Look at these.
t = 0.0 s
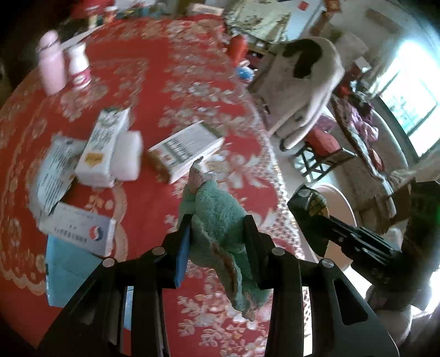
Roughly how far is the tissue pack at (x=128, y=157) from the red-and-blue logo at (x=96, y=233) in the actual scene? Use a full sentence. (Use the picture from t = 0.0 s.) Going straight from the tissue pack at (x=128, y=157) to the red-and-blue logo at (x=96, y=233) covers 97 millimeters.
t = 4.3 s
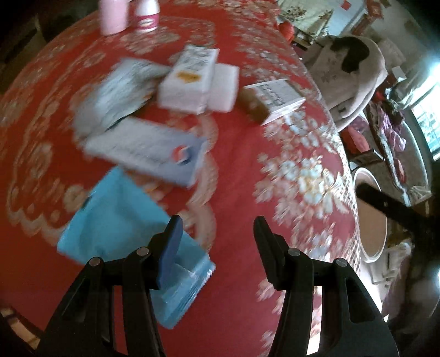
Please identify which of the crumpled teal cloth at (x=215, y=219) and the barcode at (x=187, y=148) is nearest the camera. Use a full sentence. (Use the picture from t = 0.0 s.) For the crumpled teal cloth at (x=215, y=219) versus the barcode at (x=187, y=148), closer to the camera is the crumpled teal cloth.
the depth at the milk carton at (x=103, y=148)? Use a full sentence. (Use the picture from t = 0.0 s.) In camera coordinates, the milk carton at (x=103, y=148) has a depth of 173 millimeters.
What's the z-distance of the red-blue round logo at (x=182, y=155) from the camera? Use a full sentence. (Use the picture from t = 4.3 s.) From where the picture was taken, the red-blue round logo at (x=182, y=155) is about 141 millimeters away.
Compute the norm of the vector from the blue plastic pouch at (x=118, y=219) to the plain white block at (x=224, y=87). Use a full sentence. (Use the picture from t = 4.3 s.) The distance separating the blue plastic pouch at (x=118, y=219) and the plain white block at (x=224, y=87) is roughly 160 millimeters.
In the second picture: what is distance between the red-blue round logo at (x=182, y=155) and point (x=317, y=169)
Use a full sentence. The distance separating the red-blue round logo at (x=182, y=155) and point (x=317, y=169) is roughly 186 millimeters.
